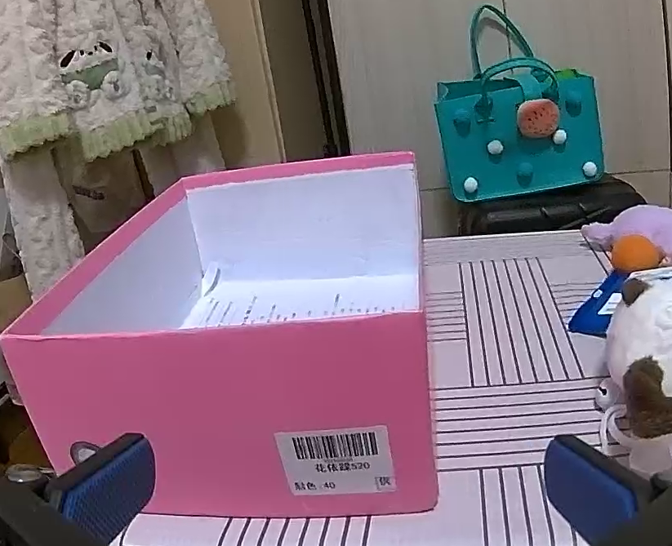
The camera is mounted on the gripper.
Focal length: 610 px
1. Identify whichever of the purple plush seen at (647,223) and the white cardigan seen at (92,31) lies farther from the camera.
The white cardigan.
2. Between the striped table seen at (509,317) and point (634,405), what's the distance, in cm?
19.0 cm.
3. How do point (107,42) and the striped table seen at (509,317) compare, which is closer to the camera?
The striped table seen at (509,317).
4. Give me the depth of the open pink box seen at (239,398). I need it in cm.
25.0 cm.
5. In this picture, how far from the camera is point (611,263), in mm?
494 mm.
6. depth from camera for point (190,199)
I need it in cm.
51.8 cm.
